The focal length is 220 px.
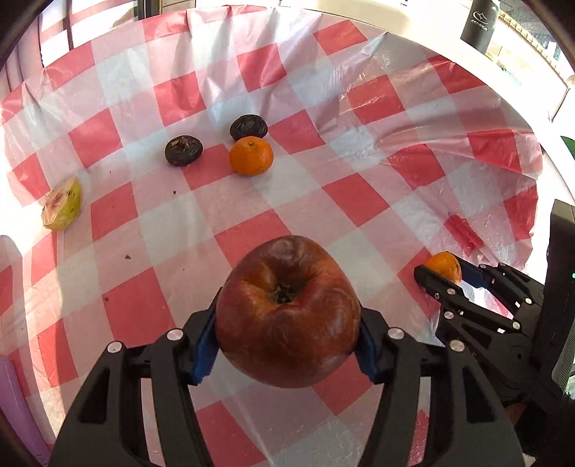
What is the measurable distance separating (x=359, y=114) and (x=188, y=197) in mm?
221

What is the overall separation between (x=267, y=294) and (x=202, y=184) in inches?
6.80

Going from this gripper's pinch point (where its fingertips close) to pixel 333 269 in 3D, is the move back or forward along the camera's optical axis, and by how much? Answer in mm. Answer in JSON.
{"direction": "back", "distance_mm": 42}

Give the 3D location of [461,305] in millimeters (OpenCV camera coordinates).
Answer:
(132, 52, 123)

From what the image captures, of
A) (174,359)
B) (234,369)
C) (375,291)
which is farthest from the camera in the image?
(375,291)

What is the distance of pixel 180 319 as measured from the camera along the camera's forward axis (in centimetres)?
14.7

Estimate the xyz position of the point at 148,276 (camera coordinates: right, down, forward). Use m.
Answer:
(-0.116, 0.033, 0.159)

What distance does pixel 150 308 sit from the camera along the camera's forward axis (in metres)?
0.146

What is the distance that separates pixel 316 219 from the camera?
0.695 feet

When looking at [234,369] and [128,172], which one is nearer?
[234,369]

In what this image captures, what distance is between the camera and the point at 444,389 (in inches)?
1.87

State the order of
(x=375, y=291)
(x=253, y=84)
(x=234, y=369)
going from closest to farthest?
(x=234, y=369), (x=375, y=291), (x=253, y=84)

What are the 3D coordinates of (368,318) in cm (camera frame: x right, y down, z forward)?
(3.5, 3.5, 8.7)

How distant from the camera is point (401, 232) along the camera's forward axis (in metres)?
0.220

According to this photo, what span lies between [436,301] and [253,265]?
19.7 centimetres

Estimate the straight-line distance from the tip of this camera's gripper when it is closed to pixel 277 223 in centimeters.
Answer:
8.7

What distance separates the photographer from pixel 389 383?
0.053 m

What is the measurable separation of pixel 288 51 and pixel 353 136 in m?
0.145

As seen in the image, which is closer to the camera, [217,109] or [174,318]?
[174,318]

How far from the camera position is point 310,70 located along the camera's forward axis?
22.9 centimetres

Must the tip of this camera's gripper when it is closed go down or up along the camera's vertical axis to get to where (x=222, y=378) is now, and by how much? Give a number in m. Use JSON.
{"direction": "down", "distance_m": 0.066}

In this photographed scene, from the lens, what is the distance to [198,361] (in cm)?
6.6

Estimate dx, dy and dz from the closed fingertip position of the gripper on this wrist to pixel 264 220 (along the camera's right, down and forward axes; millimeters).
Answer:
(-20, -50, 73)

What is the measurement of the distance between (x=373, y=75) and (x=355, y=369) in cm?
31.0

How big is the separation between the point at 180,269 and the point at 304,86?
25.7 cm

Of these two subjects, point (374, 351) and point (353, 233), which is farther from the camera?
point (353, 233)

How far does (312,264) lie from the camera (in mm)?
89
